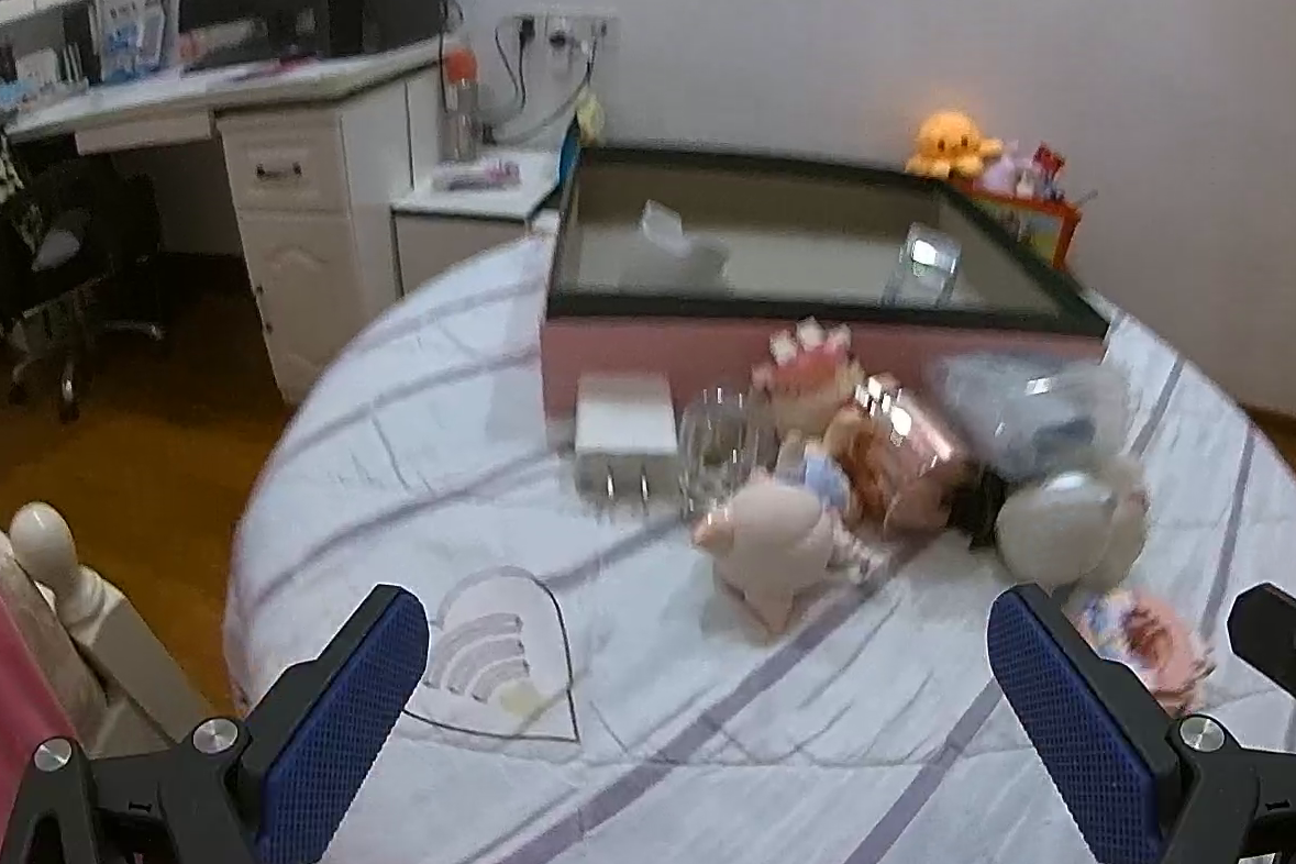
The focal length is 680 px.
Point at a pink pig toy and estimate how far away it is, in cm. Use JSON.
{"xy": [775, 542], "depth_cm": 20.7}
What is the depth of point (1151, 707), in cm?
6.8
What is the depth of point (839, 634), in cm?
20.9
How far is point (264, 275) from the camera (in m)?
1.165
